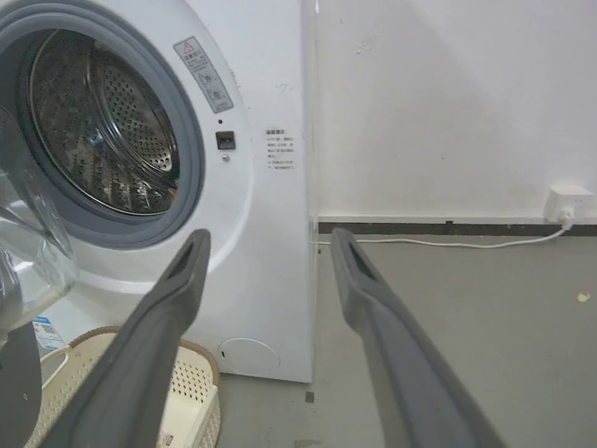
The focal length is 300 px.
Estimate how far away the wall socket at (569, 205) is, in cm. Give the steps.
Physical size ≈ 10.0 cm
Edge pixels: (548, 198), (585, 210)
Size in the image = √((585 − 548)² + (210 − 198)²) = 39 px
Distance from the camera = focal length × physical size ÷ size in the image = 300 × 10.0 ÷ 39 = 76.9 cm
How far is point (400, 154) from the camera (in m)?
0.84
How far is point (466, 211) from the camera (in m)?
0.88
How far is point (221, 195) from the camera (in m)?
0.41
